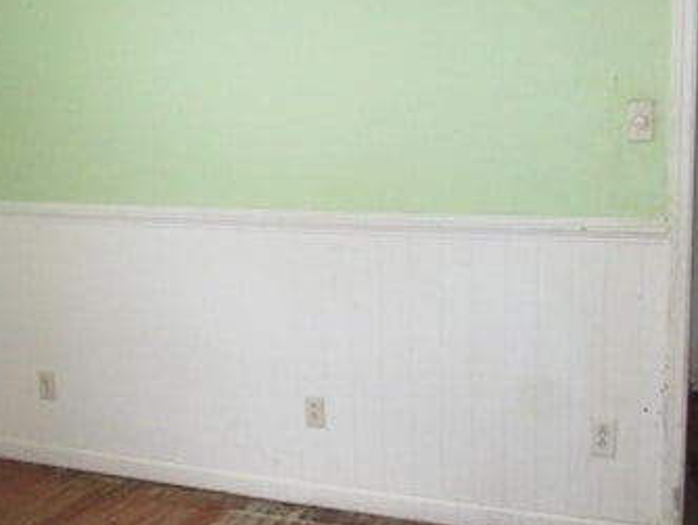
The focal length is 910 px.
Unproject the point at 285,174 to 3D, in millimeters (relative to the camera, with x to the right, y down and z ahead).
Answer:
(-206, -285, 2969)

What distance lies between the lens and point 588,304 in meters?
2.67

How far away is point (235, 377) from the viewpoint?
125 inches

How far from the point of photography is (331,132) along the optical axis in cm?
288

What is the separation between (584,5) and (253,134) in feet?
3.64

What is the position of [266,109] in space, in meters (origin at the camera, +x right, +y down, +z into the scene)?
(-0.27, -0.49, 2.95)

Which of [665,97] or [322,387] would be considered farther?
[322,387]

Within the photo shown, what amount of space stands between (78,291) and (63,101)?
2.26 feet

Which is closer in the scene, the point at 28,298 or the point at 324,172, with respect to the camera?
the point at 324,172

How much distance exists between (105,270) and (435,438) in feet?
4.38

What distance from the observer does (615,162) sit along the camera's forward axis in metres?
2.58

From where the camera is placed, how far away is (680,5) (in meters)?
2.44

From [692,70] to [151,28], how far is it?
173 cm

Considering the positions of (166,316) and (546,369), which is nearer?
(546,369)

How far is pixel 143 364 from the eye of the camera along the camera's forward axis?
332cm

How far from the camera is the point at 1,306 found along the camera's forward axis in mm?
3542

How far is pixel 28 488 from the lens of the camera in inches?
132

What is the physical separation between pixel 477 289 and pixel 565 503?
71cm

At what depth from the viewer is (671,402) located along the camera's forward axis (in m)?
2.62

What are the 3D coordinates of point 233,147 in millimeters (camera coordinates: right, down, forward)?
(-383, -380, 3026)

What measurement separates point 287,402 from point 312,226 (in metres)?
0.62
